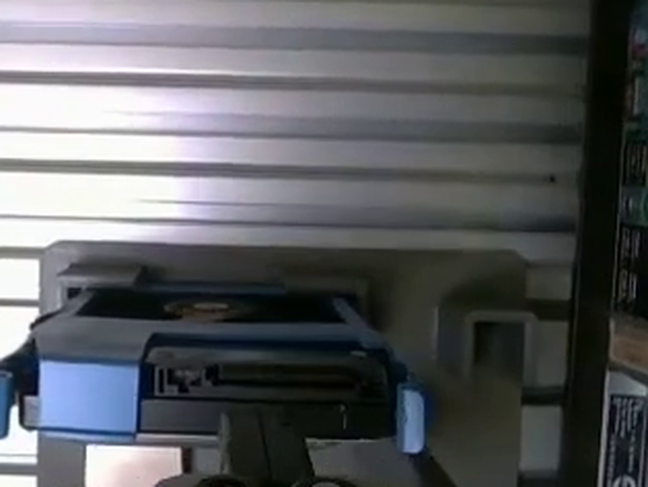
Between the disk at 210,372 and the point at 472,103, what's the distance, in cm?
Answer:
20.8 centimetres
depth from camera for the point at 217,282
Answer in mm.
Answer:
357 millimetres
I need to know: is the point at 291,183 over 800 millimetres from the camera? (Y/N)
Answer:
N
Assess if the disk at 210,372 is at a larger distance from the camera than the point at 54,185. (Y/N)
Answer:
N
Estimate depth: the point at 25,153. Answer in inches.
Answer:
13.8 inches
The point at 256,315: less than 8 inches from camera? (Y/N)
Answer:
N
